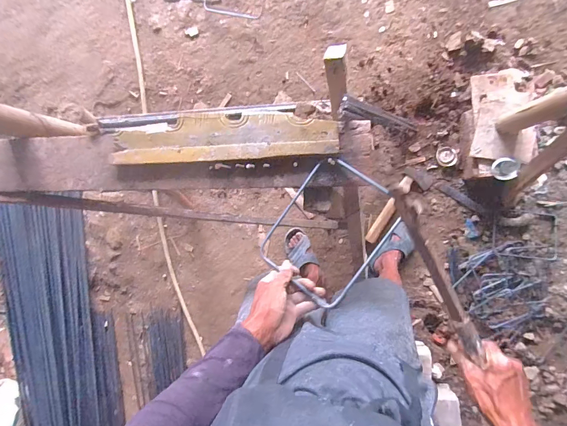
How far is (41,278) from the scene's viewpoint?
1768 millimetres

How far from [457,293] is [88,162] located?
1439 mm

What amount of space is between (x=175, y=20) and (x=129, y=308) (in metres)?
1.46

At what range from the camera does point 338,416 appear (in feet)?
1.01

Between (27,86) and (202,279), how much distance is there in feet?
4.02

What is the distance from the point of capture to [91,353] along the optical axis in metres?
1.90

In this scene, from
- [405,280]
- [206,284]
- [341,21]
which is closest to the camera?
[341,21]

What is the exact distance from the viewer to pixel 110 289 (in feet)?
5.80

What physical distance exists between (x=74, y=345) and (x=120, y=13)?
1.80m

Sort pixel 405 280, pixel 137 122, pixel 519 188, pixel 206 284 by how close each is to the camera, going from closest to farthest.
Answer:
pixel 137 122
pixel 519 188
pixel 405 280
pixel 206 284

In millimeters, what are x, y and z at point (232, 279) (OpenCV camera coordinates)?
(-239, 316, 1500)

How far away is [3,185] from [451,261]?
1.54 metres

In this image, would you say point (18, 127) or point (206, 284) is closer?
point (18, 127)

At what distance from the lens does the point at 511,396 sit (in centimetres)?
42.0

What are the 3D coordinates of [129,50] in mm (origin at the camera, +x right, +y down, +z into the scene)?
(-690, -726, 1423)

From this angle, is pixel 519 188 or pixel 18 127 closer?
pixel 18 127

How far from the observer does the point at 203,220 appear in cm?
150.1

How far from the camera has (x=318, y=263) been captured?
1371mm

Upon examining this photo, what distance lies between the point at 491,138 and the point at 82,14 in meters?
1.78

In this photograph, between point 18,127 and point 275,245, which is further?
point 275,245

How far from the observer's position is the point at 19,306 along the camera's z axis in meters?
1.77

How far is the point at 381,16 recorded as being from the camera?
126.0cm

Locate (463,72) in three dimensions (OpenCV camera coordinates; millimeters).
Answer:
(702, -547, 1238)
